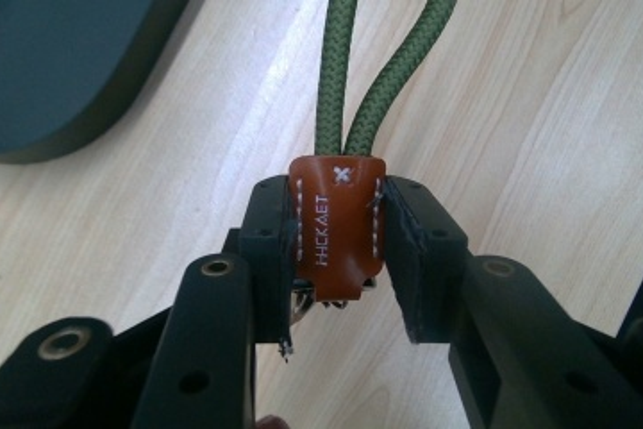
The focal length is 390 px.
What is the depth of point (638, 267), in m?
0.207
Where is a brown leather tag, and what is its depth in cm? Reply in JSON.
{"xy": [334, 183], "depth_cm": 8.9}
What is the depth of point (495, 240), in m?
0.207
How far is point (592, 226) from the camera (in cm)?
20.7
